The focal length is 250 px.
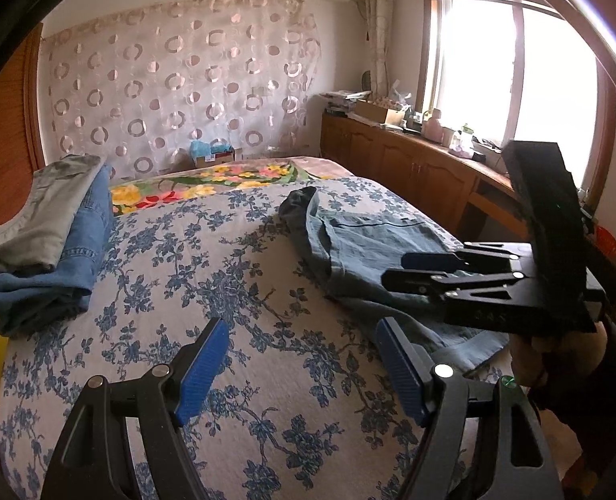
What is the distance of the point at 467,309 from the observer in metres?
0.109

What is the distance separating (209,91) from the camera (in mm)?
1457

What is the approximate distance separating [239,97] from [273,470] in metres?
2.036

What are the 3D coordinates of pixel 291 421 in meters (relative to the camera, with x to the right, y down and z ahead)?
(-0.010, 0.116, 0.140)

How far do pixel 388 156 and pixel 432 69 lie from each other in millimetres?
884

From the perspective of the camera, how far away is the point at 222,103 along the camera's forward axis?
1.564m

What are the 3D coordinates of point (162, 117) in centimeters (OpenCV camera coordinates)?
(-104.2, -98.0, 138.7)

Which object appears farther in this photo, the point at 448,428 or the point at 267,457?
the point at 267,457

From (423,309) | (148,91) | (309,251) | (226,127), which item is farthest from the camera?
(226,127)

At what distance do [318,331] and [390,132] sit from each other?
162.0 cm

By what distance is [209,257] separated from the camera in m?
0.268

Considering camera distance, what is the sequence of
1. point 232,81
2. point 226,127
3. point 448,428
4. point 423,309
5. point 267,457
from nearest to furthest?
point 448,428
point 267,457
point 423,309
point 232,81
point 226,127

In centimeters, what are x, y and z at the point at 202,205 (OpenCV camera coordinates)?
(-16.7, -7.2, 36.6)

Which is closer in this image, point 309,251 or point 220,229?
point 309,251

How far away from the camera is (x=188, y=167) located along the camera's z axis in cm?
170.4

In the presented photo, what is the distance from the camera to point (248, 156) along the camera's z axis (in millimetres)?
1889

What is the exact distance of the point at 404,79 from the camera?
1550 millimetres

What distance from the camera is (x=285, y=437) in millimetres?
129

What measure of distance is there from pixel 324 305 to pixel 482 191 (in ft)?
4.259

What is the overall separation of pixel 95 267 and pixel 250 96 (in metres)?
1.879

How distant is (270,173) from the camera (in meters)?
1.183

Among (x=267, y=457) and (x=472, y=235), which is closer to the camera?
(x=267, y=457)

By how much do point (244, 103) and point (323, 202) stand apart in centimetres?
170.3
